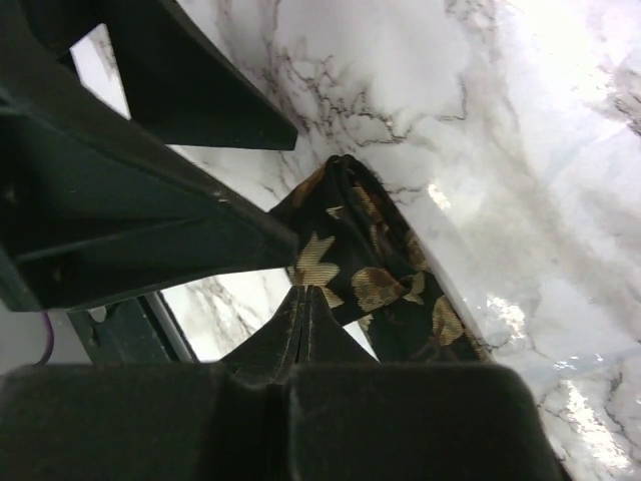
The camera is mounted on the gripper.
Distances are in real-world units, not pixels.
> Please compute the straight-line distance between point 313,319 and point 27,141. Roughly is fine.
about 3 in
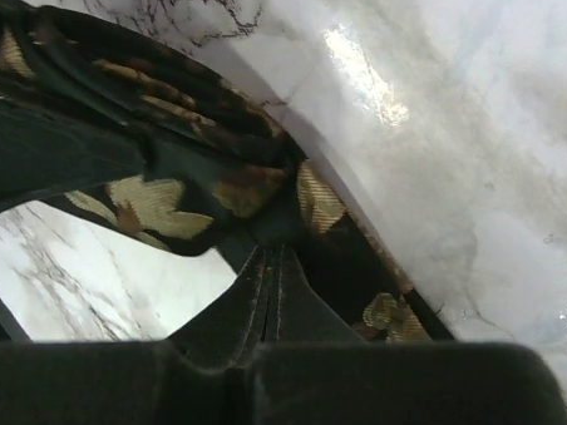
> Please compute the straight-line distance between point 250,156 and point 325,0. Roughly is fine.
about 2 in
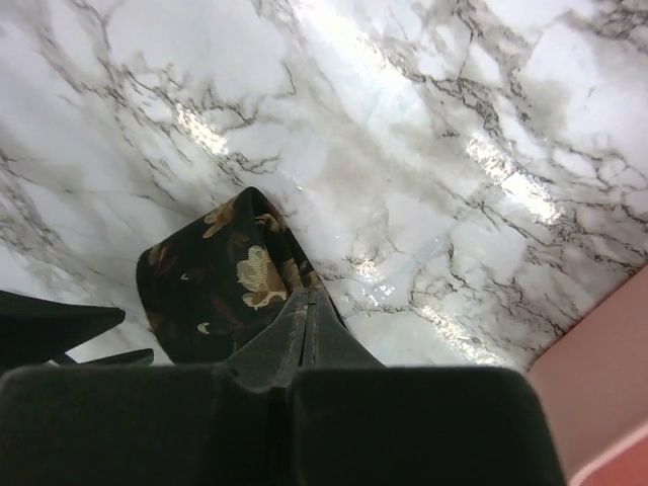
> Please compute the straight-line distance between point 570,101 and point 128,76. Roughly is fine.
about 9 in
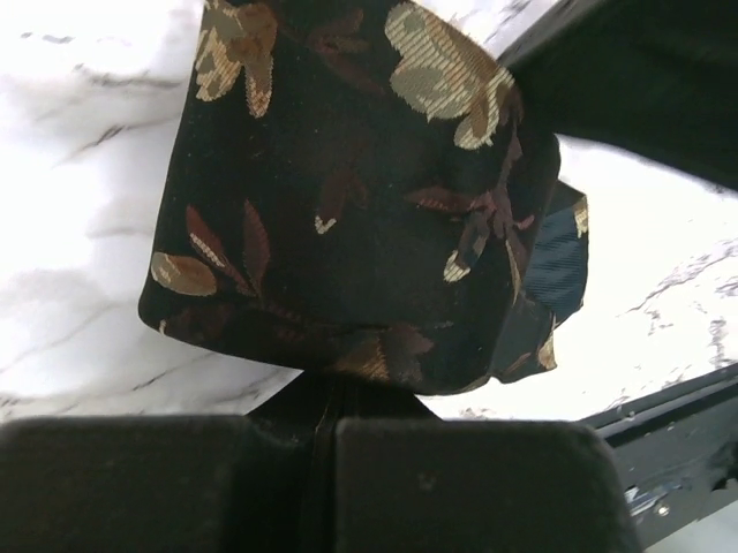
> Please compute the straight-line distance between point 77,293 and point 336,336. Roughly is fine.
about 3 in
